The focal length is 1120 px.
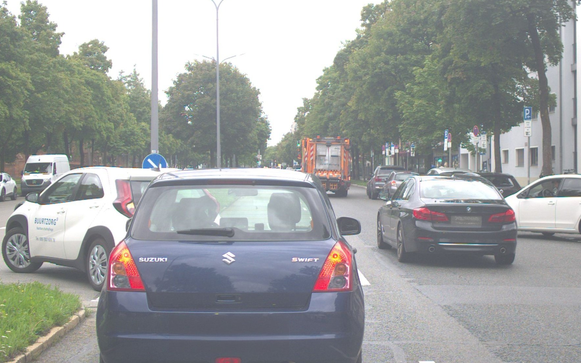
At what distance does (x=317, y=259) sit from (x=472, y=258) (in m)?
10.6

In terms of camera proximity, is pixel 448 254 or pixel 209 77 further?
pixel 209 77

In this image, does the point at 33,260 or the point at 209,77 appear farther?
the point at 209,77

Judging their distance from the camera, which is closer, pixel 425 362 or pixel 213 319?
pixel 213 319

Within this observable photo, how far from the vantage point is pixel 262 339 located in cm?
667

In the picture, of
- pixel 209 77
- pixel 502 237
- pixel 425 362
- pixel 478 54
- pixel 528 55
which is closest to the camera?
pixel 425 362

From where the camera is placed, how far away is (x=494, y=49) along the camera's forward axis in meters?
36.1

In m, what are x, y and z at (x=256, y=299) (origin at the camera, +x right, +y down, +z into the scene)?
(-0.20, 0.70, 6.69)

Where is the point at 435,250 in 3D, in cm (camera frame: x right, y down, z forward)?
(217, 103, 1679)

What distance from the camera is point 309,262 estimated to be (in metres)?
6.78

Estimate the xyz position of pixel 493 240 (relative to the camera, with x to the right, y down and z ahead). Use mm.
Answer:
(3026, 869, 16673)

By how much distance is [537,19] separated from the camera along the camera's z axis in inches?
1400

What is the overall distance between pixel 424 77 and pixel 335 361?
173 ft

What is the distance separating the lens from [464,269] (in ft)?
56.2

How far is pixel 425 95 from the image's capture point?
54.5 metres

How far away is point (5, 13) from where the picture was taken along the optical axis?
58.1 metres

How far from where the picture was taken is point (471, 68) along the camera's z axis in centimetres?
3987

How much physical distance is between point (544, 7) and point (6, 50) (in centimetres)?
3622

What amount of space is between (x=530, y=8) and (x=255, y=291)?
3053 centimetres

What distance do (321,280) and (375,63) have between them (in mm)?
54796

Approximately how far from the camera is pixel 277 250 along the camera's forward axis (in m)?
6.79

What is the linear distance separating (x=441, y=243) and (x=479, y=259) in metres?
0.72

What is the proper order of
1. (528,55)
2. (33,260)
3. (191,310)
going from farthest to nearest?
(528,55), (33,260), (191,310)
